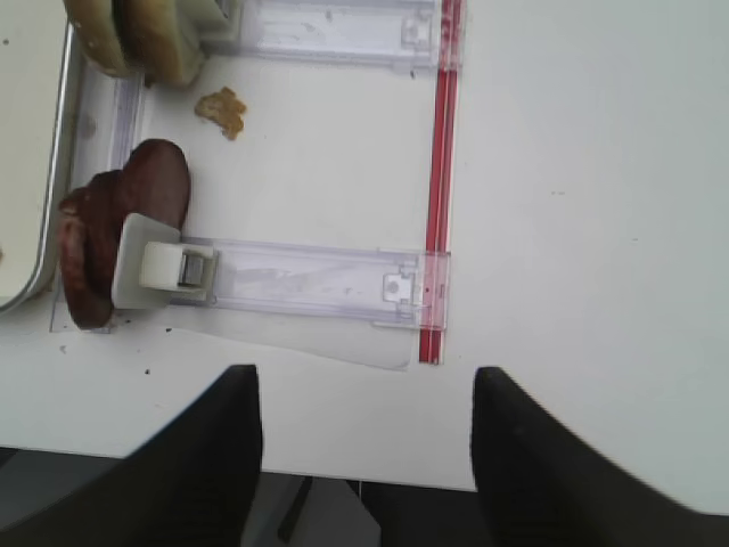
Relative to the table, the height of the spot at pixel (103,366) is 0 cm.
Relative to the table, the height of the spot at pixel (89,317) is 4 cm.
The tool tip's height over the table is 15 cm.
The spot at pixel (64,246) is 6 cm above the table.
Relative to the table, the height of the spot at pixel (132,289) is 5 cm.
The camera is 28 cm above the table.
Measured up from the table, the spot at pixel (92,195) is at 5 cm.
